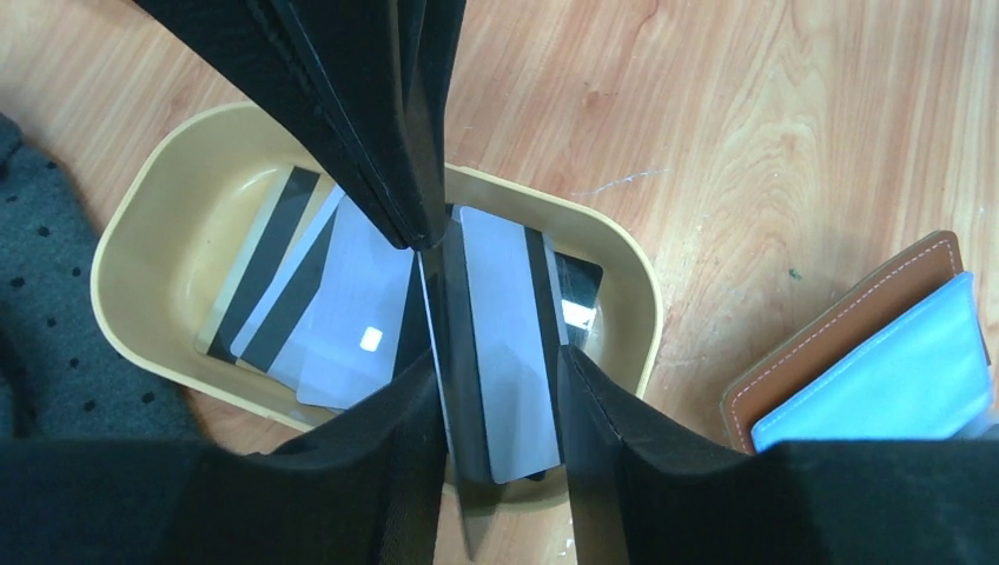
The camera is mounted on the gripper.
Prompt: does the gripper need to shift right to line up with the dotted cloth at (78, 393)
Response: No.

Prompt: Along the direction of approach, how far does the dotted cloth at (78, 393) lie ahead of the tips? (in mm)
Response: Still 8 millimeters.

